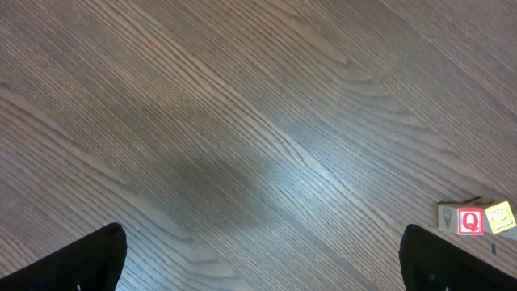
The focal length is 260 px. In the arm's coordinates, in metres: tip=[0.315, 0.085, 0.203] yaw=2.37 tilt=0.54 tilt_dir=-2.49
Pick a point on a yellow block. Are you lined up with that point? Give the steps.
Yellow block: pixel (499, 215)
Going straight down, the gripper lands at: (242, 189)
Gap right in the picture ≈ 0.290 m
Gap up in the picture ≈ -0.025 m
Picture right, in the arm's axes = (cos(yaw), sin(yaw)) = (cos(2.37), sin(2.37)) = (-0.717, 0.697)
Picture up, in the arm's axes = (-sin(yaw), cos(yaw)) = (-0.697, -0.717)
Move = gap right × picture right + gap up × picture up = 0.290 × (-0.717, 0.697) + (-0.025) × (-0.697, -0.717) = (-0.191, 0.220) m
Goal = tip + move = (0.315, 0.085) + (-0.191, 0.220) = (0.124, 0.305) m
Distance to move = √((-0.191)² + 0.220²) = 0.291 m
Lined up (within 0.02 m)? 0.291 ≥ 0.02, so no
